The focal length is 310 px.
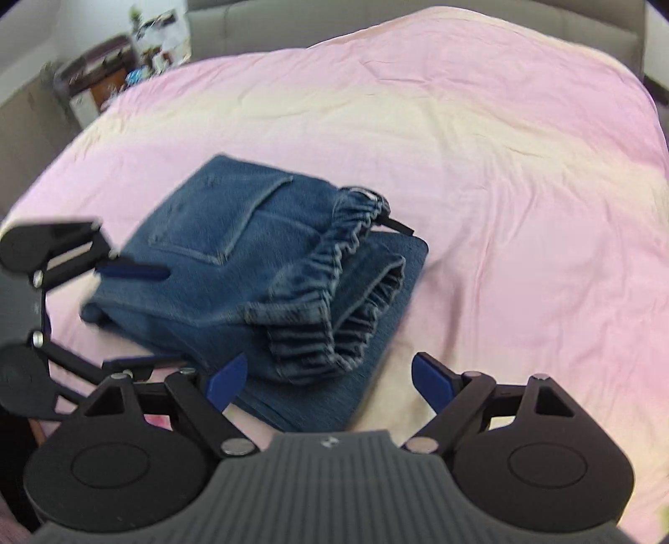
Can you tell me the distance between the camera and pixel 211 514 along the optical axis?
36 mm

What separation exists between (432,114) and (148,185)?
52.2 centimetres

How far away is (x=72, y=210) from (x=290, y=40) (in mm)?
919

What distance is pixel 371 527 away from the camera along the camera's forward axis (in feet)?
0.115

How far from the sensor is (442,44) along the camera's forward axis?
54.1 cm

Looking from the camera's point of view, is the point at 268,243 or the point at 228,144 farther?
the point at 228,144

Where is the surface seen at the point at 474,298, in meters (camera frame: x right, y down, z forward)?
(0.133, 0.021, 0.272)

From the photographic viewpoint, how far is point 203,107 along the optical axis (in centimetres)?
61.6

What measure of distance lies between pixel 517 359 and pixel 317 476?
25.0 centimetres

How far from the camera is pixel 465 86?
485 millimetres

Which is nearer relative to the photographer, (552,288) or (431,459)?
(431,459)

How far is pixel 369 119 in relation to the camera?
467mm

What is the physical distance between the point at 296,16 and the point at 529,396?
4.067 feet

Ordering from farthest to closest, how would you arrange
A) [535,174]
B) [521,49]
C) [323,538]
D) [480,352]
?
1. [521,49]
2. [535,174]
3. [480,352]
4. [323,538]

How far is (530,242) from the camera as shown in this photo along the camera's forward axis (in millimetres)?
292

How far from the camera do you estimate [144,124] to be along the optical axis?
2.058 ft

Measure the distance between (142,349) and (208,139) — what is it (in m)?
0.429

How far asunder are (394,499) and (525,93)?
67.8cm

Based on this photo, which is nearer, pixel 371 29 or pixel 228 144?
pixel 228 144

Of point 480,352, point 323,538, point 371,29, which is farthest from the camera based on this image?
point 371,29

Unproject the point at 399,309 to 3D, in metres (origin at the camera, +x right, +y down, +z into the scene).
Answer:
(0.056, 0.028, 0.263)

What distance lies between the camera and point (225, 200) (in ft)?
0.984

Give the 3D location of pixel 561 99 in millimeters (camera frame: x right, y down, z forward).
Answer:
(455, -356, 415)
